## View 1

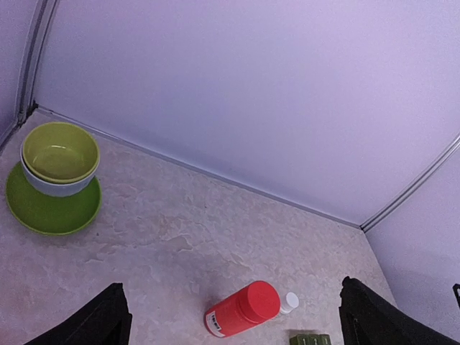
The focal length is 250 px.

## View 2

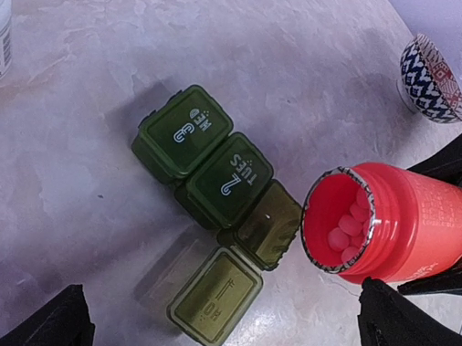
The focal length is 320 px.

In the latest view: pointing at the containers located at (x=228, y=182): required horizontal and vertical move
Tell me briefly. Correction is 0.3 centimeters to the right and 1.2 centimeters up.
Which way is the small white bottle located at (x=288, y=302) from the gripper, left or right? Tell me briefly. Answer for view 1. Hmm, right.
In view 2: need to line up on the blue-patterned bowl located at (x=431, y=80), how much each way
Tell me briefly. Translate 21.4 centimeters to the right and 2.5 centimeters up.
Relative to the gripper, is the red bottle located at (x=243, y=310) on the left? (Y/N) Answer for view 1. N
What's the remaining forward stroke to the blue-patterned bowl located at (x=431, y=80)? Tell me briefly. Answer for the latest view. The blue-patterned bowl located at (x=431, y=80) is 21.2 centimeters ahead.
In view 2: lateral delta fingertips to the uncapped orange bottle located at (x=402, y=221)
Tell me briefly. That's 6.5 centimeters to the right.
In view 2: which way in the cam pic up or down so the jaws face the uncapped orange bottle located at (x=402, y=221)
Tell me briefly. Shift up, then it points at the uncapped orange bottle located at (x=402, y=221).
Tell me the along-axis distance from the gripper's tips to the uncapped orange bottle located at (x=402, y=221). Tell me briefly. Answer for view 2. 1.7 centimeters forward.
